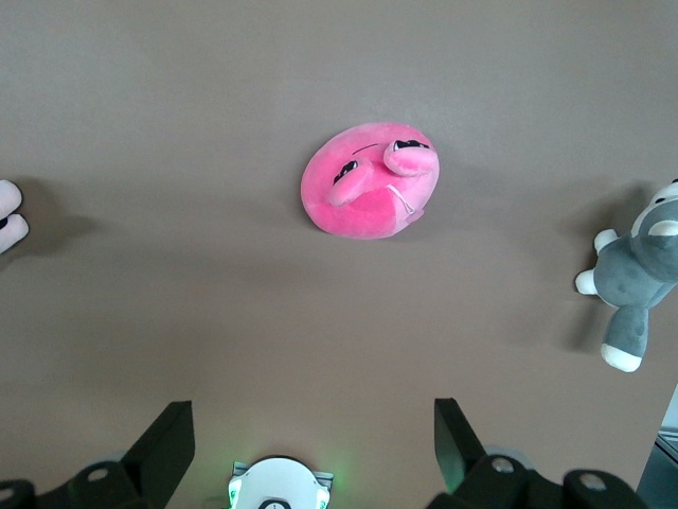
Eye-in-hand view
- Judging by the photo, is the dog plush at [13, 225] more to the left or more to the right than the toy?
- left
- Based on the image, is the toy more than 50 centimetres across? True or false?
- false
